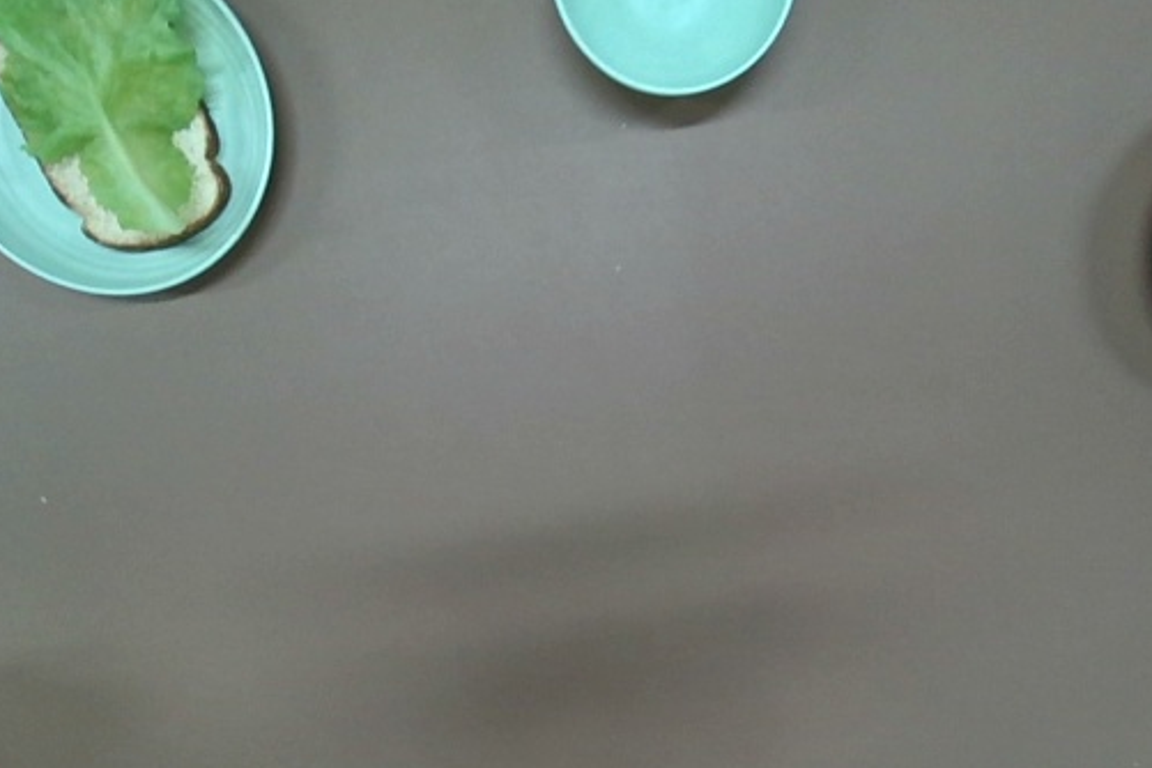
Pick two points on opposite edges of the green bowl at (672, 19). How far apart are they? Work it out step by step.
Real size ≈ 12.3 cm
Edge pixels: (562, 20), (785, 20)
Size in the image = 785 − 562 = 223 px
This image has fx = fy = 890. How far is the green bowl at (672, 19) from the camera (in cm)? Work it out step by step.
Depth = focal length × real size / size in the image = 890 × 12.3 / 223 = 49.1 cm
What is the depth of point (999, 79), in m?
0.544
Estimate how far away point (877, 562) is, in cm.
60.4
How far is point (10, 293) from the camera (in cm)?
55.6
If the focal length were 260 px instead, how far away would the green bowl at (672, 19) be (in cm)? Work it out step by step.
Depth = focal length × real size / size in the image = 260 × 12.3 / 223 = 14.3 cm
